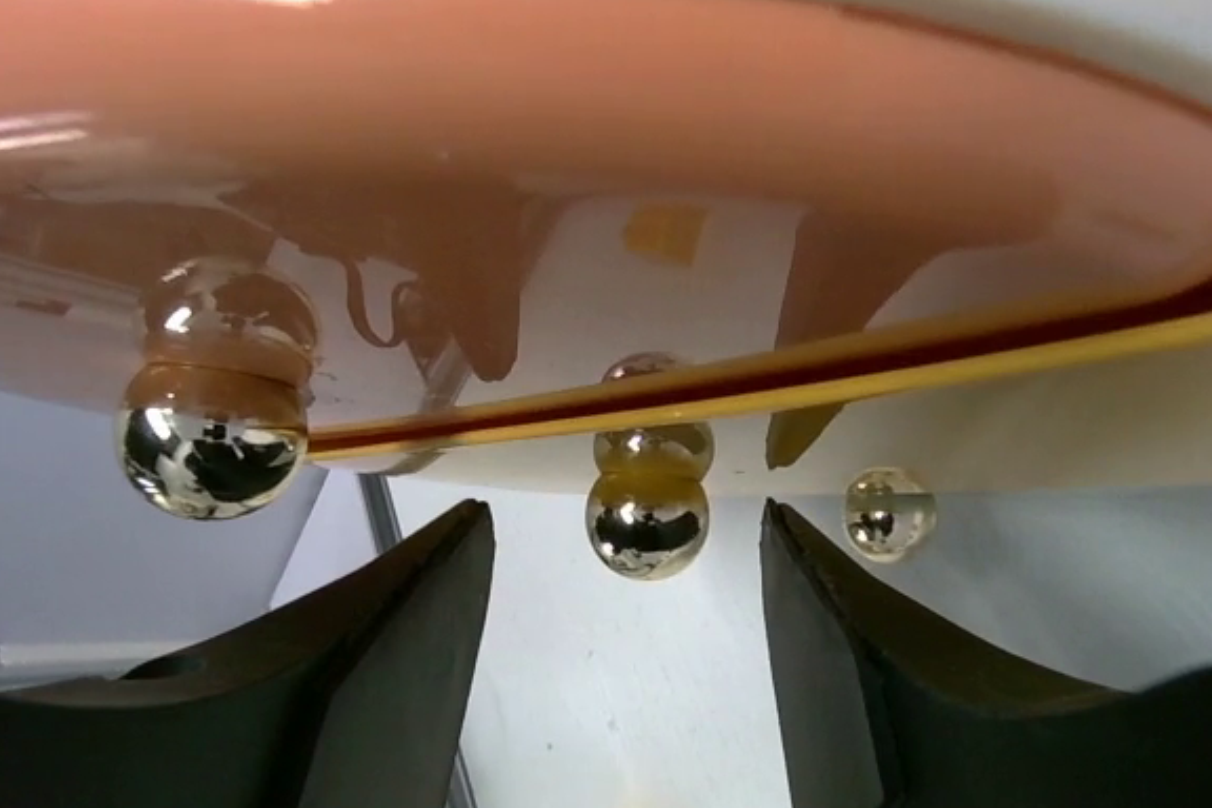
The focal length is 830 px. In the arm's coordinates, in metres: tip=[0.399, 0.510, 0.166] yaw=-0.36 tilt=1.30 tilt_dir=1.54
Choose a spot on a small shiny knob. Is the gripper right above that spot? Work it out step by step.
Small shiny knob: at (209, 438)
Spot straight below the gripper: (626, 522)
Error right in the image ≈ 0.005 m (measured in the arm's xy plane; from this camera angle, the point appears left of the landing spot)
Error up in the image ≈ 0.003 m
Image right, in the arm's axes = (cos(yaw), sin(yaw)) = (cos(-0.36), sin(-0.36)) = (0.936, -0.352)
Image up, in the arm's axes = (-sin(yaw), cos(yaw)) = (0.352, 0.936)
Move = error right × image right + error up × image up = 0.005 × (0.936, -0.352) + 0.003 × (0.352, 0.936) = (0.006, 0.001) m
Target = tip + move = (0.399, 0.510) + (0.006, 0.001) = (0.405, 0.511) m
Length of the move = √(0.006² + 0.001²) = 0.006 m
Lined up (within 0.02 m)? 0.006 < 0.02, so yes
